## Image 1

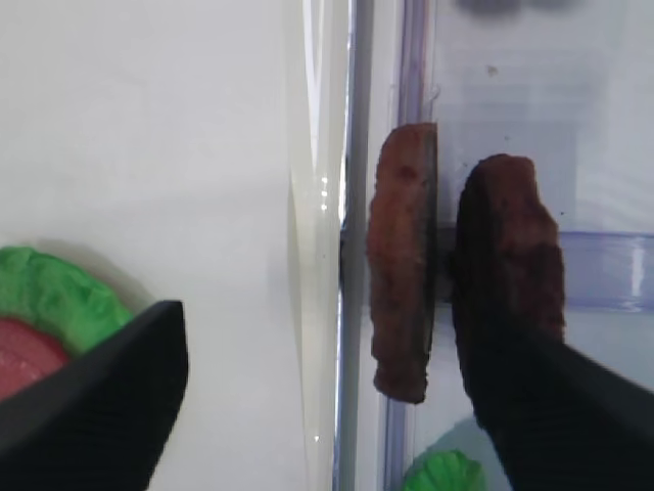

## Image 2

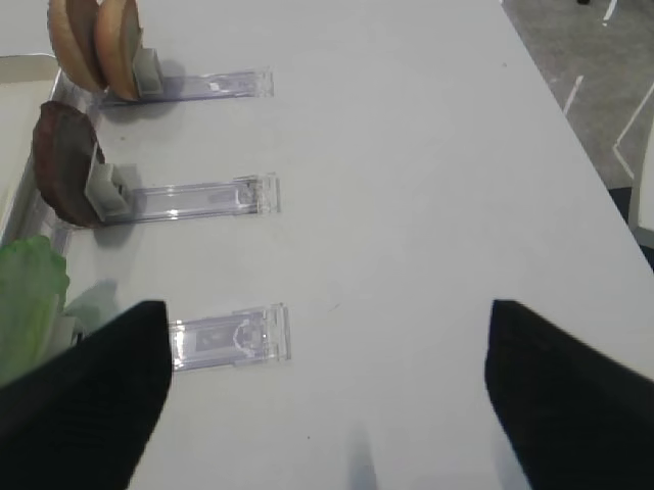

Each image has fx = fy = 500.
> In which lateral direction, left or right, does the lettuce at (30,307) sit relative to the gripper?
Left.
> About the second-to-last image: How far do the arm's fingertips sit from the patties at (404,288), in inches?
1.0 inches.
